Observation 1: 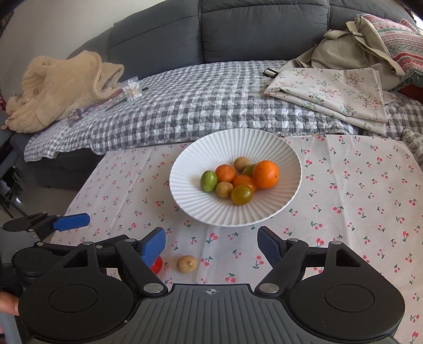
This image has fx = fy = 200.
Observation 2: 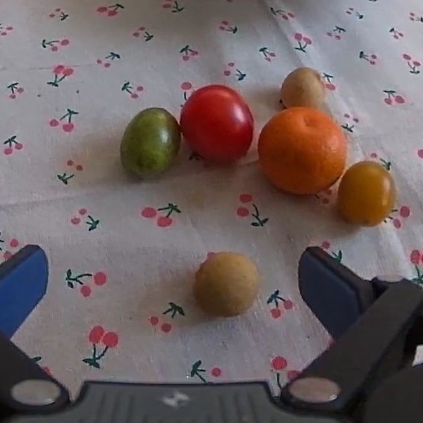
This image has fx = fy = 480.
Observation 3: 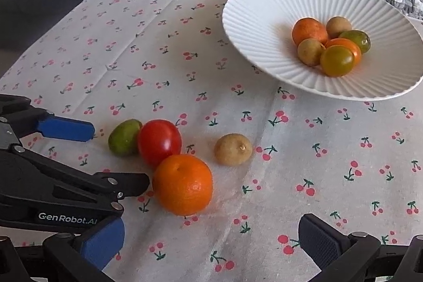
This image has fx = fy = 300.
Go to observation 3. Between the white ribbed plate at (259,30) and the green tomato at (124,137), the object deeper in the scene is the white ribbed plate.
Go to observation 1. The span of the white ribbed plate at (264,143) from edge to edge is 21 centimeters.
